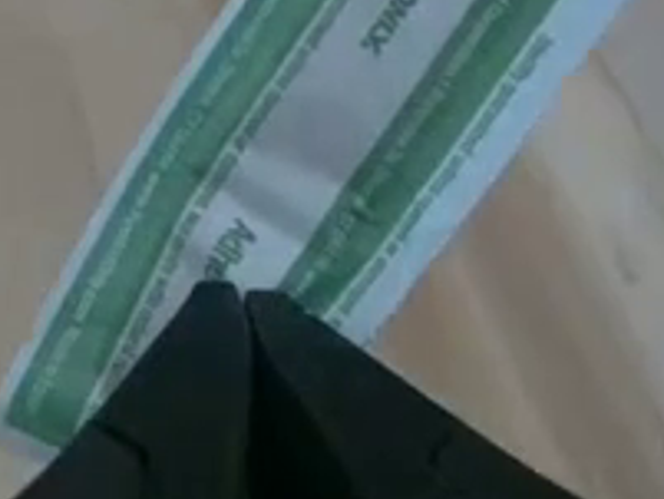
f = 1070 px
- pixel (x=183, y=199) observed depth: 11.8 cm
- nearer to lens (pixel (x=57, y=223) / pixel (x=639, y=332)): pixel (x=57, y=223)
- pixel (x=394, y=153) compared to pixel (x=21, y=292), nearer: pixel (x=394, y=153)
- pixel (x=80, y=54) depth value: 25.4 cm
